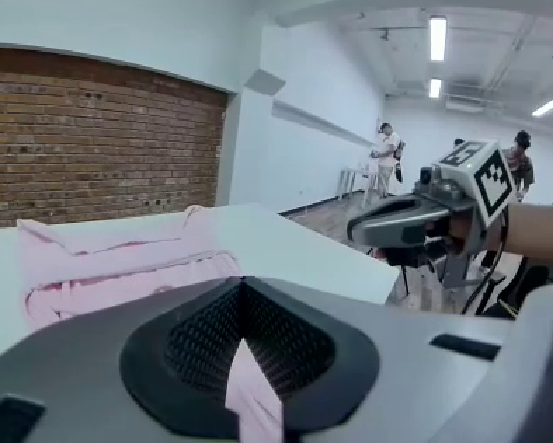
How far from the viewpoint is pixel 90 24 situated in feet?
1.795

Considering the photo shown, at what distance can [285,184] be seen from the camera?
9.384 ft

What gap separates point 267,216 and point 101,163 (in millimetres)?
1175

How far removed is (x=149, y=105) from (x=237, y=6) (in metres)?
1.164

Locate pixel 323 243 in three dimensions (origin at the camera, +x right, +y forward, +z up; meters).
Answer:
(0.144, 0.667, -0.068)

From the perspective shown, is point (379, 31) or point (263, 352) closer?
point (263, 352)

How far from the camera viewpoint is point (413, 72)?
3755 millimetres

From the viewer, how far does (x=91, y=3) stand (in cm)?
48.0

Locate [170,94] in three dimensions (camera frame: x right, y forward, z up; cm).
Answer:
(-76.2, 123.4, 91.7)

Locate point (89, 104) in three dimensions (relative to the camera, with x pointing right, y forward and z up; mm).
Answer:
(-1125, 839, 670)

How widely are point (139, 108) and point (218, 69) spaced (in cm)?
69.2

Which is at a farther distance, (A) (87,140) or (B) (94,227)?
(A) (87,140)

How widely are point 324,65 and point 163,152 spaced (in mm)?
2569

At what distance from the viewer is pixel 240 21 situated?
1.270 metres

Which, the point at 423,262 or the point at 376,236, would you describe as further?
the point at 423,262

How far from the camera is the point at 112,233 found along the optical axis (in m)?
0.422

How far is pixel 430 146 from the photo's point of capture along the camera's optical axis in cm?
495.0

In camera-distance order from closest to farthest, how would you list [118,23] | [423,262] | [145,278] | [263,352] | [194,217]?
[263,352]
[423,262]
[145,278]
[194,217]
[118,23]

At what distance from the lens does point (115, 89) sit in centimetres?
92.2

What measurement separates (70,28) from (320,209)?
3.868m

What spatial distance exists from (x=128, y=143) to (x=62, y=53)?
0.726 m

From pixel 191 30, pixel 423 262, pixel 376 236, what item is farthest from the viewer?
pixel 191 30

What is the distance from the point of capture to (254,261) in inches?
19.64
